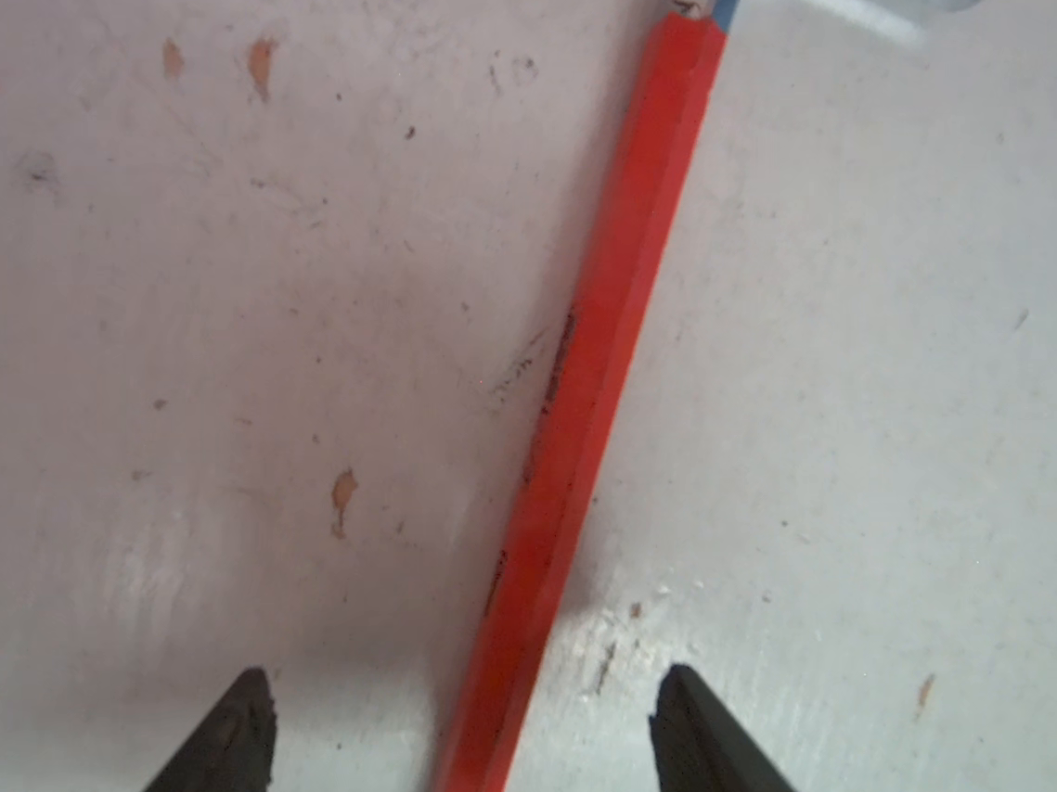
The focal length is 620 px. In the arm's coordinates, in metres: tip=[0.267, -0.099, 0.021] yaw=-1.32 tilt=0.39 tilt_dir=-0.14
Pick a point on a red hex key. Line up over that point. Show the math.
Red hex key: pixel (603, 350)
Going straight down, the gripper lands at: (439, 659)
Gap right in the image ≈ 0.023 m
Gap up in the image ≈ 0.051 m
Image right, in the arm's axes = (cos(yaw), sin(yaw)) = (cos(-1.32), sin(-1.32)) = (0.248, -0.969)
Image up, in the arm's axes = (-sin(yaw), cos(yaw)) = (0.969, 0.248)
Move = gap right × image right + gap up × image up = 0.023 × (0.248, -0.969) + 0.051 × (0.969, 0.248) = (0.055, -0.010) m
New position = tip + move = (0.267, -0.099) + (0.055, -0.010) = (0.322, -0.109) m
Length of the move = √(0.055² + (-0.010)²) = 0.056 m
Lined up before moving (within 0.02 m)? 0.056 ≥ 0.02, so no
